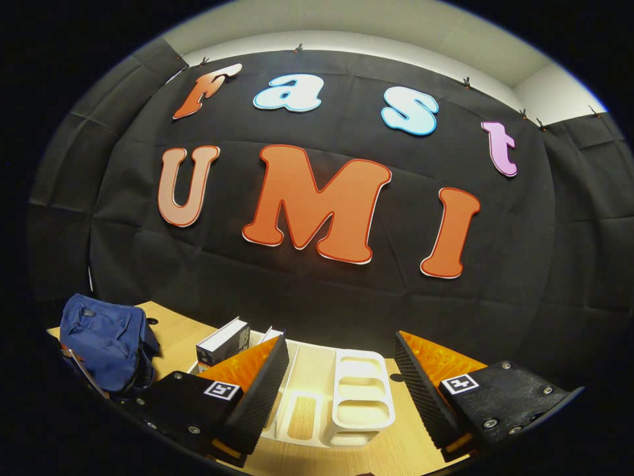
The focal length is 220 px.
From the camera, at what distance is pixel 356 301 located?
0.573 meters

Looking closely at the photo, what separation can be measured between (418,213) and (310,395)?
59.6cm

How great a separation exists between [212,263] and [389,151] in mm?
631

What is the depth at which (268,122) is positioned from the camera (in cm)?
53.7

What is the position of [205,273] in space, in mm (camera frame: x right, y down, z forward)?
(-356, 123, 594)

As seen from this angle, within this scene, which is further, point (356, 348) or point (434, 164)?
point (356, 348)

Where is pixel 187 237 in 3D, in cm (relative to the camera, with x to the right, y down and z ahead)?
(-41.3, -0.7, 58.5)

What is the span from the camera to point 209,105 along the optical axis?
530mm

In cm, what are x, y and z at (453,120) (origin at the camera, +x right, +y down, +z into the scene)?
(44.8, -46.0, 49.8)

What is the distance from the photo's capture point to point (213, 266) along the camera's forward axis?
58.7 cm

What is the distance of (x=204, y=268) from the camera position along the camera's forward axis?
59.2 centimetres

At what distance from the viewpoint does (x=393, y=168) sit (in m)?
0.518

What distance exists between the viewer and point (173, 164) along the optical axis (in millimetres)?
557

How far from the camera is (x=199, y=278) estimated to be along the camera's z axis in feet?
1.974

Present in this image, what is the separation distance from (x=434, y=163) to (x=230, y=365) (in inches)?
25.87

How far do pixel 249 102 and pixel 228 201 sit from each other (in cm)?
39.2

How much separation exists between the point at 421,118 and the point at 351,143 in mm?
266

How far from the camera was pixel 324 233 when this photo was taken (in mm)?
545

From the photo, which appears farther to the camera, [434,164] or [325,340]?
[325,340]

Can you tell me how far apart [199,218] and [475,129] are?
3.231 feet
